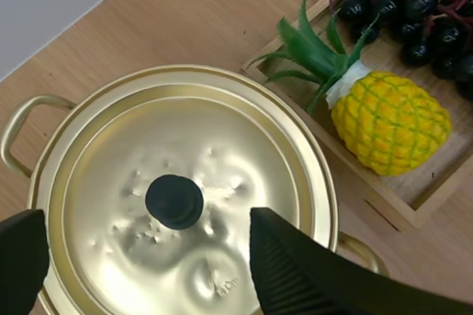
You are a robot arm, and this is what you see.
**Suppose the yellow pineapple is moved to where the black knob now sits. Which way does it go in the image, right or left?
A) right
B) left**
B

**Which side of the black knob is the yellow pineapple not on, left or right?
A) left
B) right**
A

